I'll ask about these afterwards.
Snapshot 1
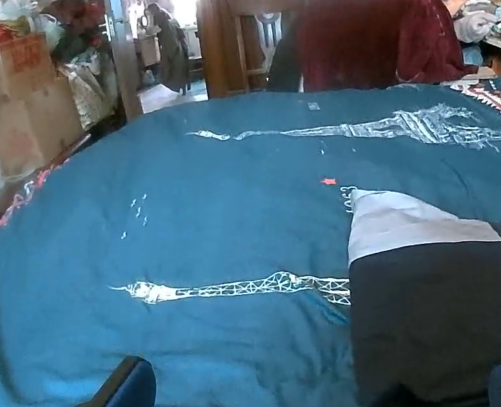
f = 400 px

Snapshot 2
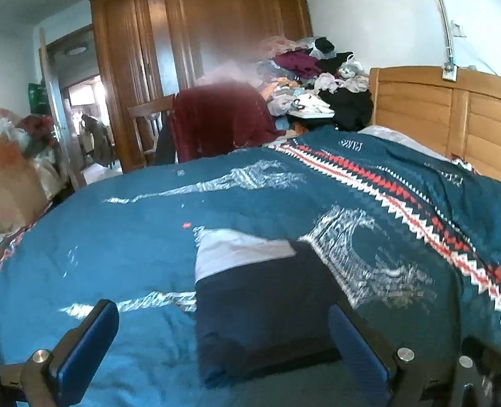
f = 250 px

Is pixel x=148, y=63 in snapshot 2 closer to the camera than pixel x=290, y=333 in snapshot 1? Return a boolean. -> false
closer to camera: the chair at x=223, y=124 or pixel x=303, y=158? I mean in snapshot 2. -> pixel x=303, y=158
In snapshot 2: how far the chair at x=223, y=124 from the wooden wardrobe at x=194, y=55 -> 0.9m
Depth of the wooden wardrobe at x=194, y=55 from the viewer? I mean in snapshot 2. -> 1.8m
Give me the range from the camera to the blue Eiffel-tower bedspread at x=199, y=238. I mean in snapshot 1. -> 0.6m
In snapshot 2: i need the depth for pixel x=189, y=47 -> 1.8m
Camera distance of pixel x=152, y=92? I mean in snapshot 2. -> 1.9m
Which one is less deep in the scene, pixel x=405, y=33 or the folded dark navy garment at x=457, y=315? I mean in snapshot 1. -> the folded dark navy garment at x=457, y=315
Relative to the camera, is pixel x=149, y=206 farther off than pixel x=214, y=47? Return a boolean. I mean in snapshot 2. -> false
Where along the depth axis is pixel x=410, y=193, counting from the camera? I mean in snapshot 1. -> 0.6m
